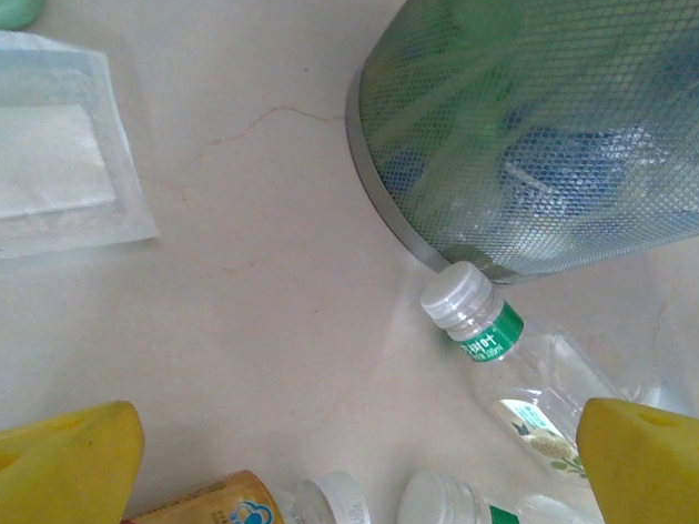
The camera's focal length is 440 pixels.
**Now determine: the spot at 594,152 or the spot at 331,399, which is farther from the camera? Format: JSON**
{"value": "spot at 331,399"}

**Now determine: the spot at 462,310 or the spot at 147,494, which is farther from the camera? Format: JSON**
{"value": "spot at 462,310"}

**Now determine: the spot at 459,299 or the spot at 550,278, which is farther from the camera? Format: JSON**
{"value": "spot at 550,278"}

